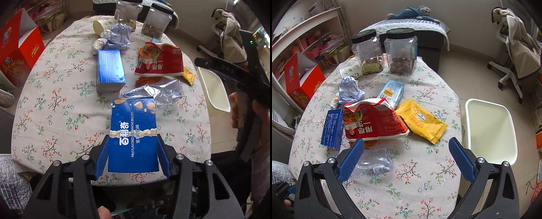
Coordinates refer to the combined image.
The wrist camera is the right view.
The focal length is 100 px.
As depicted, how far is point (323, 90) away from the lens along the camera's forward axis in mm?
366

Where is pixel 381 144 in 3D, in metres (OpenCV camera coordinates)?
(-0.059, 0.082, 0.234)

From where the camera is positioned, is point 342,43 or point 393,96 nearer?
point 393,96

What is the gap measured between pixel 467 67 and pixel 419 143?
38.01 inches

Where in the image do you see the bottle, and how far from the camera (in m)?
(375,161), 0.181 m

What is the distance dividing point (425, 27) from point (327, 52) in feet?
3.424

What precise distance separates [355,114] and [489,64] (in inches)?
52.38

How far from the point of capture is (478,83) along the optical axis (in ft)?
2.332

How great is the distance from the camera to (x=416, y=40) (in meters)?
0.301

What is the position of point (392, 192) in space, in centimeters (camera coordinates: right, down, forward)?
(-3.3, 17.7, 17.2)

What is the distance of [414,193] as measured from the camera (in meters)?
0.169

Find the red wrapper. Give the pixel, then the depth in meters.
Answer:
(375,121), 0.203 meters

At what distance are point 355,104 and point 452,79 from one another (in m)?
0.745

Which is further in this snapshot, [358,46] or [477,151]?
[477,151]

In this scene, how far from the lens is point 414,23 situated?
1.482 ft

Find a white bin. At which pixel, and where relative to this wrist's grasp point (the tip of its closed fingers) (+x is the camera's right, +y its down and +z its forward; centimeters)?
(491,128), offset (37.5, 4.4, 21.7)

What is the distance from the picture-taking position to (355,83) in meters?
0.271

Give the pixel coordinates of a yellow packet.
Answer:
(422, 121)

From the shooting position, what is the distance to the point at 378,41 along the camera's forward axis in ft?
0.990

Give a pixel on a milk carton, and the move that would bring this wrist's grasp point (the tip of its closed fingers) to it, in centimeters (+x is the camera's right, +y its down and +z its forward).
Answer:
(392, 92), offset (-4.3, -8.5, 15.7)

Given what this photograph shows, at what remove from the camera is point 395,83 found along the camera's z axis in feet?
0.987

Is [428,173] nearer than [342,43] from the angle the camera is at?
Yes
